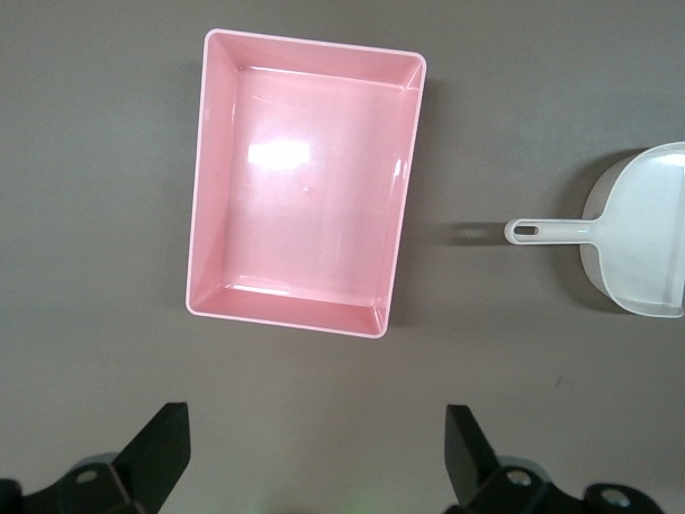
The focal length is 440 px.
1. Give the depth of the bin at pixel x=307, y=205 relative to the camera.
59.6 cm
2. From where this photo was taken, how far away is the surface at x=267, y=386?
63.2 cm
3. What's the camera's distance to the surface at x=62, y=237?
60.7 cm
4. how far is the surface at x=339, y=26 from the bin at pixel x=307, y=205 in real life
23.4 cm
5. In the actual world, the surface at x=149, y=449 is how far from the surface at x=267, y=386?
53.2 cm
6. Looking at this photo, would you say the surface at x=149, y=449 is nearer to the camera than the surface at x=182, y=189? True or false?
true
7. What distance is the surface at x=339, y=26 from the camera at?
56.6 cm
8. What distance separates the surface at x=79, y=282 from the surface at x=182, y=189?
20.3 cm
